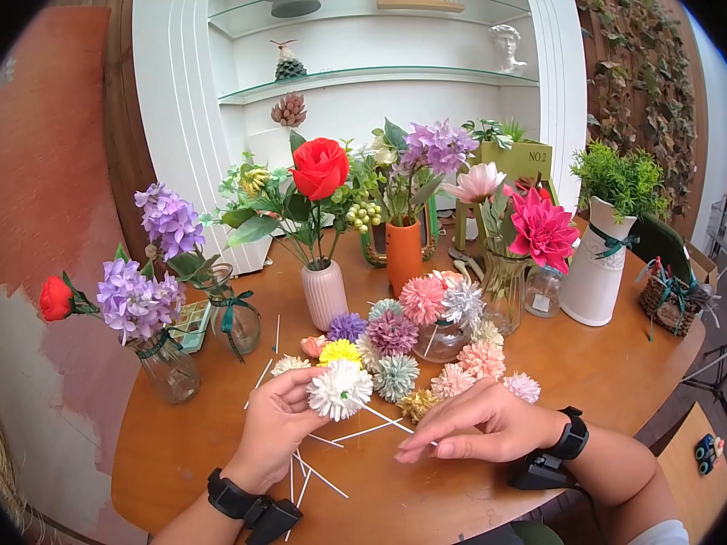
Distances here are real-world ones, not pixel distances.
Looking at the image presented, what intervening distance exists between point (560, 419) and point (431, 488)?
155mm

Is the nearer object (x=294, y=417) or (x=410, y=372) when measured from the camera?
(x=294, y=417)

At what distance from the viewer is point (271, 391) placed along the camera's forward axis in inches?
9.63

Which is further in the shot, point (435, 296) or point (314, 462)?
point (435, 296)

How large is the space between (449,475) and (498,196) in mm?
360

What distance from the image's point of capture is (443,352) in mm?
370

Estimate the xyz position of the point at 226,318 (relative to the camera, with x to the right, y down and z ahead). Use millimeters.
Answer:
(-193, 64, 358)

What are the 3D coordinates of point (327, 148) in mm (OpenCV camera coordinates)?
(-33, -116, 241)

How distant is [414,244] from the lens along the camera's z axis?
0.458 metres

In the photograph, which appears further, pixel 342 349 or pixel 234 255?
pixel 234 255

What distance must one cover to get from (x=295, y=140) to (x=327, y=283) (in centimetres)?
20.8

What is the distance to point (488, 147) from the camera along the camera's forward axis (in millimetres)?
446

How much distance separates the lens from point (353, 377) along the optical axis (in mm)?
260

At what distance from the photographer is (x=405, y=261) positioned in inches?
18.63

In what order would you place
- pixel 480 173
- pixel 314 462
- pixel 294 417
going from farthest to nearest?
pixel 480 173 → pixel 314 462 → pixel 294 417

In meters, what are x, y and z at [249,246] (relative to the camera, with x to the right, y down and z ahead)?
(-0.258, -0.060, 0.597)

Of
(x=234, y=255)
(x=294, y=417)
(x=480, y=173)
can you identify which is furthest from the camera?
(x=234, y=255)

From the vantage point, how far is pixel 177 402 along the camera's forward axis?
33.9cm

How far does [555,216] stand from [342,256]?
437mm

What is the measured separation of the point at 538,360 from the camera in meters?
0.349

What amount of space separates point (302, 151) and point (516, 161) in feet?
1.441

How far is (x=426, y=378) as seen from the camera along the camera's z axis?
1.174 feet

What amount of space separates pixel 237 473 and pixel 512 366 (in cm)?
38.1
